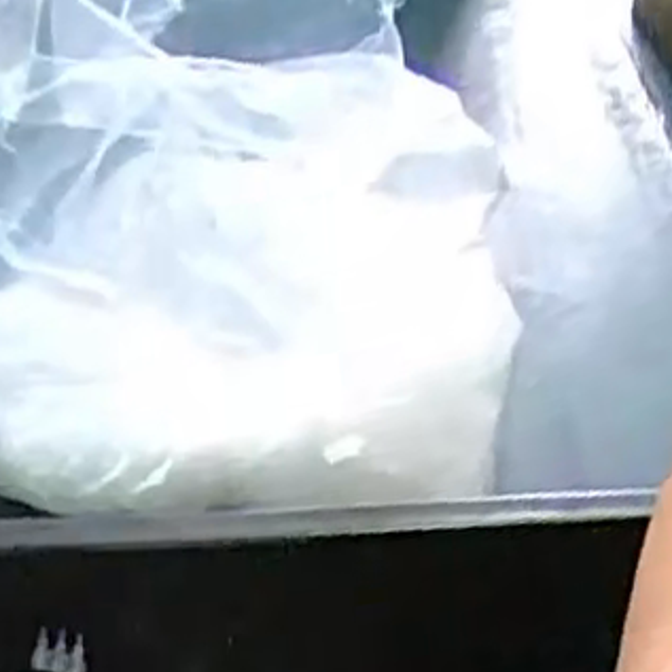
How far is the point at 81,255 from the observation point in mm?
410

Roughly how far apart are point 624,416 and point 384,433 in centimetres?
18.3

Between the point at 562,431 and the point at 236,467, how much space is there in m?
0.180

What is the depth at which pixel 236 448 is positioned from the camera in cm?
47.8

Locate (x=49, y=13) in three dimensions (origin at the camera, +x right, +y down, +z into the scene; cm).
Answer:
(-7.1, -8.0, 35.4)

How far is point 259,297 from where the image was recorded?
44.8 centimetres

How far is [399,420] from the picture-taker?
480 millimetres

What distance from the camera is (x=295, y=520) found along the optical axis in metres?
0.404

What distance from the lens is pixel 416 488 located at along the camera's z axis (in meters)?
0.483

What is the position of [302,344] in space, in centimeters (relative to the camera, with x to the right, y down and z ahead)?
(-1.1, 0.3, 46.2)

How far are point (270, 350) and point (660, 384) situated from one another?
9.90 inches

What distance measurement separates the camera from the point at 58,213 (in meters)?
0.395

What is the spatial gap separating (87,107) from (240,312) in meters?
0.100

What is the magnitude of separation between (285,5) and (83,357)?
0.162 meters

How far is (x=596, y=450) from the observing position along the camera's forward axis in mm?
600

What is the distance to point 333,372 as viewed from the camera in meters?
0.472

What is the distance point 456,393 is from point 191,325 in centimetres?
10.3

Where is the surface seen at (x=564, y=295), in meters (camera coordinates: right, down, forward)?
(0.103, -0.018, 0.659)
